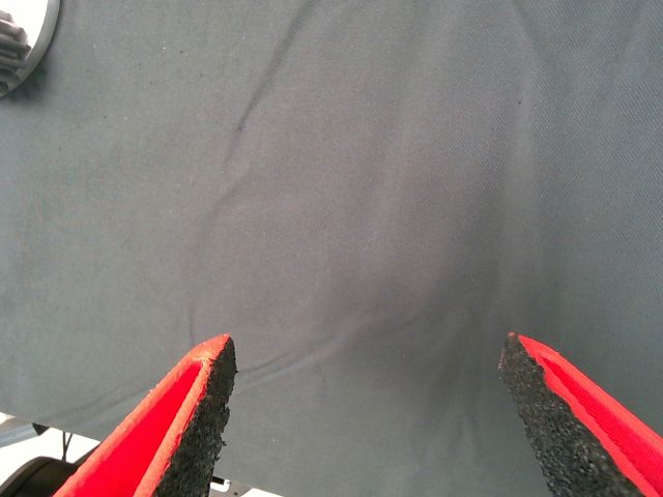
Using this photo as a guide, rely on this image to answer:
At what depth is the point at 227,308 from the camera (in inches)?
8.72

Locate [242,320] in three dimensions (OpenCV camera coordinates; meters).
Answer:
(-0.051, 0.036, 0.223)

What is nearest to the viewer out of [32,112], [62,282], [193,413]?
[193,413]

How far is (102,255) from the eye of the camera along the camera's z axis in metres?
0.220

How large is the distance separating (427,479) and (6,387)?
0.265 metres

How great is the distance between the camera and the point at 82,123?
20.3cm

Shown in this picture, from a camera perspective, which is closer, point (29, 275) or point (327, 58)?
point (327, 58)

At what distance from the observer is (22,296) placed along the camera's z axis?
231 millimetres

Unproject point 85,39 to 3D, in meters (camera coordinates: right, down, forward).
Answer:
(-0.122, -0.106, 0.193)

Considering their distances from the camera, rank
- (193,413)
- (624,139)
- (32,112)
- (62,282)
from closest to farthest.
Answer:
1. (193,413)
2. (624,139)
3. (32,112)
4. (62,282)

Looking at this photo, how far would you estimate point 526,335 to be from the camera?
0.688 ft

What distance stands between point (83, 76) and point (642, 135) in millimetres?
271

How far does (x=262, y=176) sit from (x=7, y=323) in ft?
0.594

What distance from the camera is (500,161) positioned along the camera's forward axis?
0.191m

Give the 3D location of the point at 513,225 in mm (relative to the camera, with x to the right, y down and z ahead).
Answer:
(89, -15, 197)

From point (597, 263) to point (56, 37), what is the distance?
290 millimetres

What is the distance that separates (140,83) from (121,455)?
18.8cm

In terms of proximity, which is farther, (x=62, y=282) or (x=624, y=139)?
(x=62, y=282)

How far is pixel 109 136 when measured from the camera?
0.203 meters

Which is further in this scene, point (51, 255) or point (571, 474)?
point (51, 255)

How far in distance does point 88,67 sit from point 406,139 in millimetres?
162

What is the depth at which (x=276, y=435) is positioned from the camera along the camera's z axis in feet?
0.784

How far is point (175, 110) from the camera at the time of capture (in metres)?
0.198
